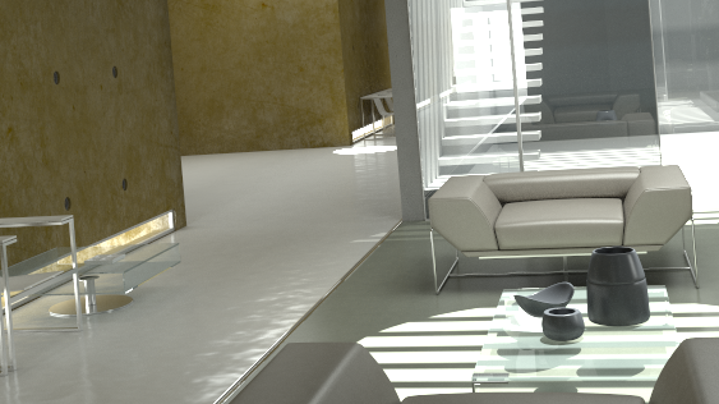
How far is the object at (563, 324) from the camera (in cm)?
479.6
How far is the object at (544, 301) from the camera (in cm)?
519.1
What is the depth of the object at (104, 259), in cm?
700.1
